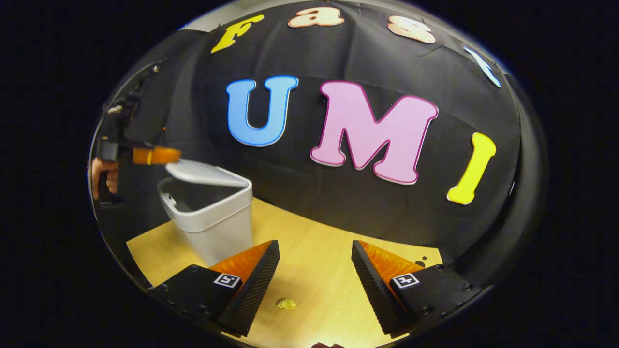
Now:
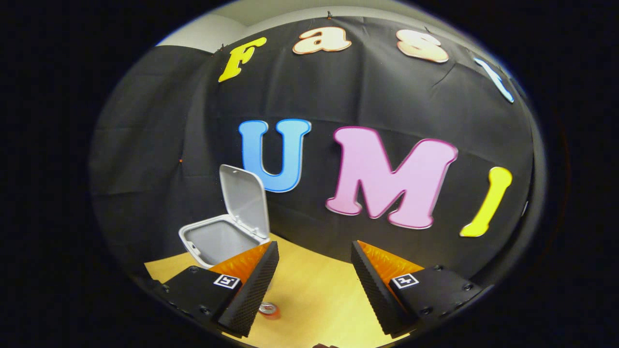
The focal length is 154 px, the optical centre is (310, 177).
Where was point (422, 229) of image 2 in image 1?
[408, 185]
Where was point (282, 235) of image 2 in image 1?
[264, 199]
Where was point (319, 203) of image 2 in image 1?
[303, 154]
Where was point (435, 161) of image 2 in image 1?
[417, 116]
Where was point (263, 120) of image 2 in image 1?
[252, 79]
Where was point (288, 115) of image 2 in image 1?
[277, 73]
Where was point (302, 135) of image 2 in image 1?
[289, 89]
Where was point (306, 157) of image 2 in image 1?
[292, 110]
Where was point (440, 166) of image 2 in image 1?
[423, 121]
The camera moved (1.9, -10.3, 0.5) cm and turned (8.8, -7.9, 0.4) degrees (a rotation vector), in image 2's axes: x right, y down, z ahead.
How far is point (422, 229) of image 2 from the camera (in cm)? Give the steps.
Match in image 1: (408, 185)
Lens distortion: too large to triangulate
Estimated depth ≈ 36.5 cm
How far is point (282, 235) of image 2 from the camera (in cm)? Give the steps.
Match in image 1: (264, 199)
Lens distortion: too large to triangulate
Estimated depth ≈ 71.7 cm
